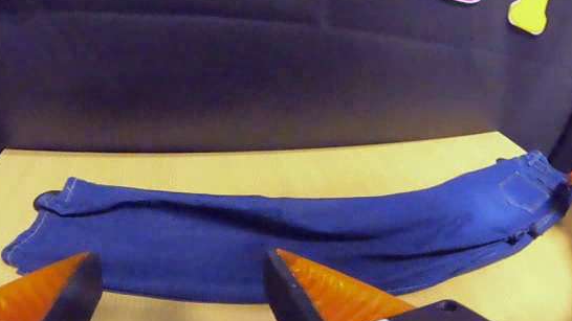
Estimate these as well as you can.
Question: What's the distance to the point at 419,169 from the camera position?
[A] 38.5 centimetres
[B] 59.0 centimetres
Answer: B

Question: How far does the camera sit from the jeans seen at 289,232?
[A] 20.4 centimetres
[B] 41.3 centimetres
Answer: B

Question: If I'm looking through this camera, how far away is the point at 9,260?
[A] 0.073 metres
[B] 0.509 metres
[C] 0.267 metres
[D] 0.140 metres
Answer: C

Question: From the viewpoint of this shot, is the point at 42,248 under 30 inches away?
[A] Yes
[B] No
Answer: A

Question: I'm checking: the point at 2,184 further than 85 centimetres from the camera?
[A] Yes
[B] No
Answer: B

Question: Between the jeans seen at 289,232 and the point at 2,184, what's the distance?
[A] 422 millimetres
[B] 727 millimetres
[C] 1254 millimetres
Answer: A

